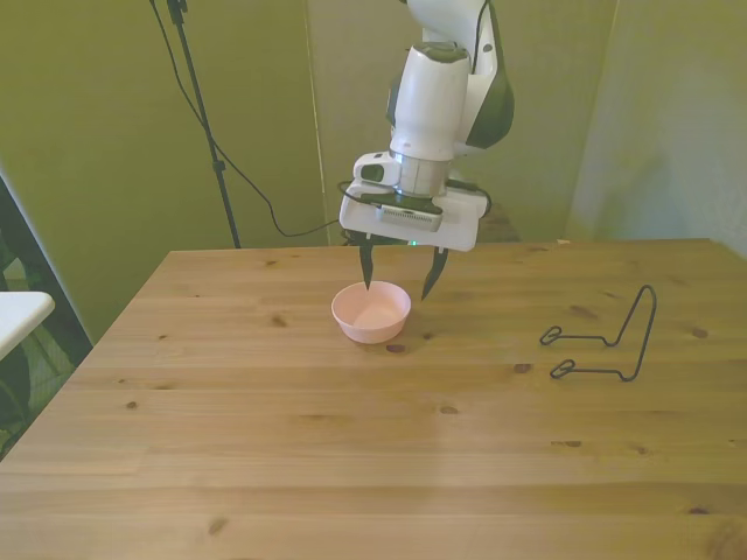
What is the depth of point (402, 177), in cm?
60.2
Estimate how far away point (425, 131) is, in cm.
57.0
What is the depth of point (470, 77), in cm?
64.6
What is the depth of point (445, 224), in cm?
64.5
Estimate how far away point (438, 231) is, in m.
0.651
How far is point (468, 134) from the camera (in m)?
0.655
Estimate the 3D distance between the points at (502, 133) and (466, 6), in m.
0.216
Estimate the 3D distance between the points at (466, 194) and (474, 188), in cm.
1.4
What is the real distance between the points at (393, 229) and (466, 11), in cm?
35.7
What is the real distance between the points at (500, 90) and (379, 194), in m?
0.218
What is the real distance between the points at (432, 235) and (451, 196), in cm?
6.0
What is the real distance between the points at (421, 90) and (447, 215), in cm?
17.0
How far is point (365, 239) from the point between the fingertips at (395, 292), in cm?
10.1
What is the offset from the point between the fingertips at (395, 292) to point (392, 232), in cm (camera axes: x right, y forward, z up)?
-0.6, -6.4, 8.7
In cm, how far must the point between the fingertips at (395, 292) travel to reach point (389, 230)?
11.2
